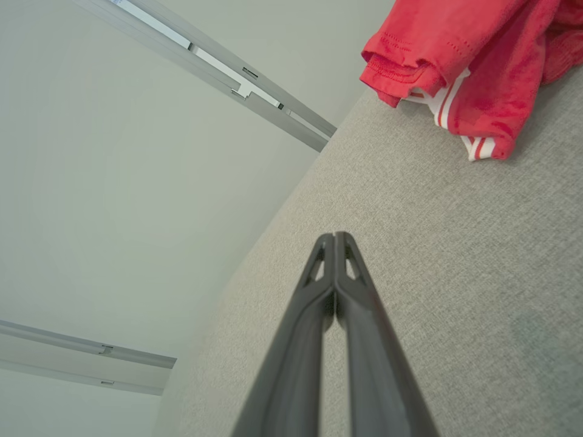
In camera coordinates, the point at (x=238, y=321) has a depth of 16.1 in.
The distance from the camera to the point at (x=54, y=74) comes out to 25.0 in.
Along the camera's viewing axis, the point at (x=289, y=76) is 26.8 in out.
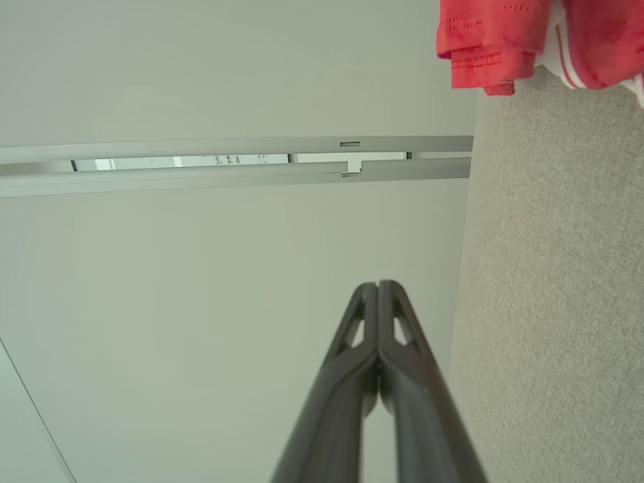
In camera coordinates, the point at (x=214, y=331) has a depth of 35.0 in.
The distance from the camera to the point at (x=555, y=315) comes out to 9.0 in.
Along the camera's viewing axis, the point at (x=291, y=141) is 28.9 in out.
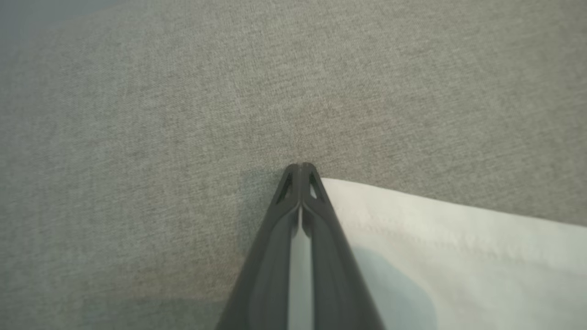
In camera coordinates, the point at (x=410, y=33) has a depth of 4.4 in.
The distance from the camera to the point at (x=136, y=206) comes out to 3.7 in.
Along the camera's viewing axis, the point at (x=412, y=157) is 3.7 in out.
